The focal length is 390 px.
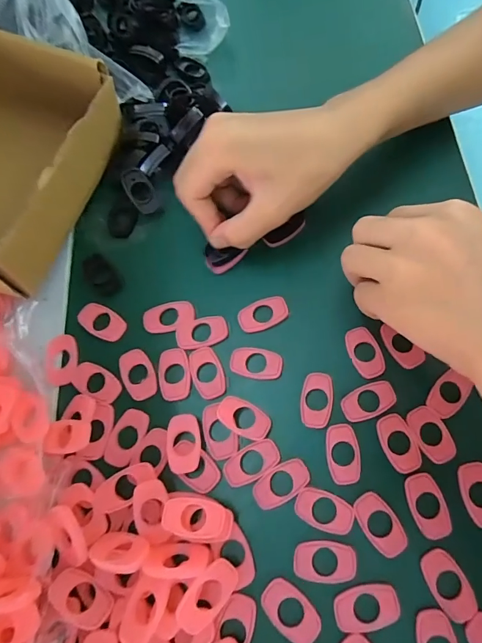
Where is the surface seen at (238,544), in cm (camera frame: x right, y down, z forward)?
(0.1, 12.1, 21.0)

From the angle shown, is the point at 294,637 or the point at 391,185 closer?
the point at 294,637

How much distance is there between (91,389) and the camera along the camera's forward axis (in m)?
0.25

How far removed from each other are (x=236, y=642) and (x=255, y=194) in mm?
237

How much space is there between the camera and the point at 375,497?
8.01 inches

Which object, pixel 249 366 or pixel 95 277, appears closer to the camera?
pixel 249 366

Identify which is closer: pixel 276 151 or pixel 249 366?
pixel 276 151

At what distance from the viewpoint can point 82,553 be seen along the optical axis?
0.704 feet

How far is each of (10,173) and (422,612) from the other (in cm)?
41.3

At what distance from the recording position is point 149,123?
12.32 inches

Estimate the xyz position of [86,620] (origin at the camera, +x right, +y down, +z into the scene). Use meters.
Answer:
(-0.073, 0.147, 0.201)

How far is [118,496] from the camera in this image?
224 millimetres

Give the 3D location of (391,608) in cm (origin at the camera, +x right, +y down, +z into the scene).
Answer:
(7.8, 14.6, 18.5)

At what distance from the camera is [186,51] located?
1.150 ft

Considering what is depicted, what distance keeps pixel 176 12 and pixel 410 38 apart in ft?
1.23

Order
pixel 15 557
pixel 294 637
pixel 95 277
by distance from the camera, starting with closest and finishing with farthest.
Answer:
pixel 294 637, pixel 15 557, pixel 95 277

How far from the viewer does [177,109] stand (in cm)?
31.0

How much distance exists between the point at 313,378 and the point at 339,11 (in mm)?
527

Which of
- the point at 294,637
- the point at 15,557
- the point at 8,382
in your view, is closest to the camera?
the point at 294,637

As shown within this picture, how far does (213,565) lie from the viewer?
199mm

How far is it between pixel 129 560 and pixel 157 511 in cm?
2.7

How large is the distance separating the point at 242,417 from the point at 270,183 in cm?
13.7

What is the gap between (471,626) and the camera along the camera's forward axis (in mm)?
173
